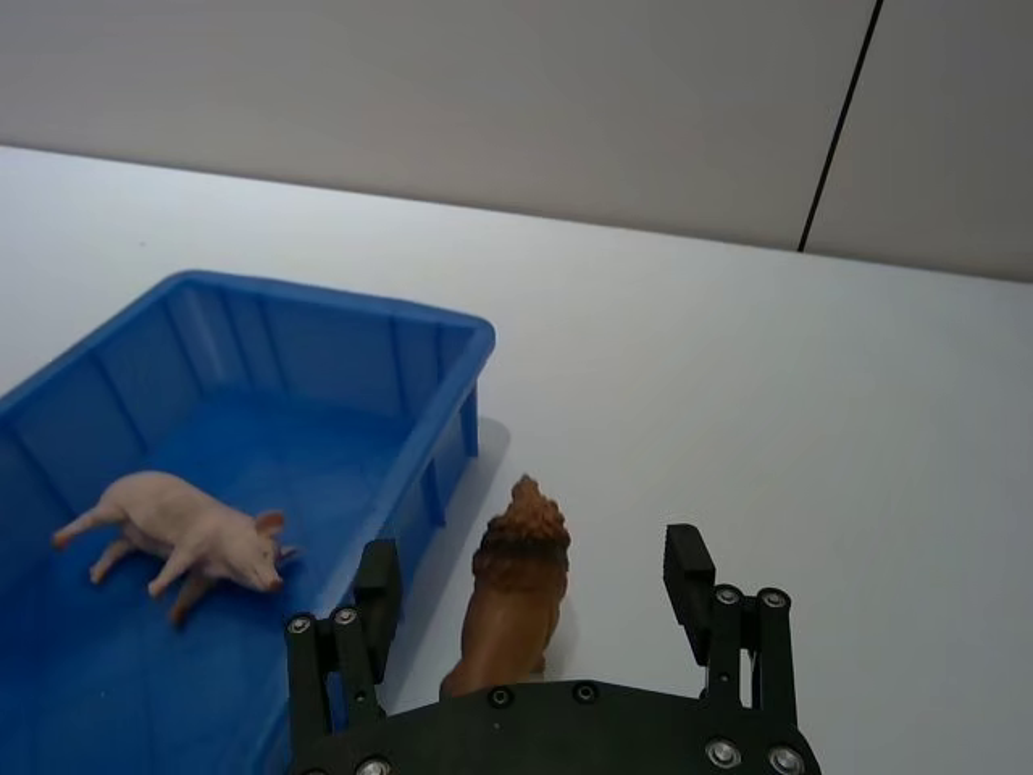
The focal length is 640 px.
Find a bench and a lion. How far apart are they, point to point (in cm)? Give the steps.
Bench: pixel (775, 420), depth ≈ 35.7 cm
Lion: pixel (512, 620), depth ≈ 20.7 cm
Gap across the image ≈ 15.9 cm
Depth gap = 35.7 - 20.7 = 15.0 cm
Total distance = √(gap across the image² + depth gap²) = √(15.9² + 15.0²) = 21.9 cm
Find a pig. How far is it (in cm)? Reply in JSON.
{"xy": [179, 530], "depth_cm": 25.3}
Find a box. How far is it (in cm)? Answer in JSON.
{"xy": [325, 297], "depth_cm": 31.5}
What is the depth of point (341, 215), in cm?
54.2
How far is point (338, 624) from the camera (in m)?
0.150
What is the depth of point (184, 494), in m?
0.264
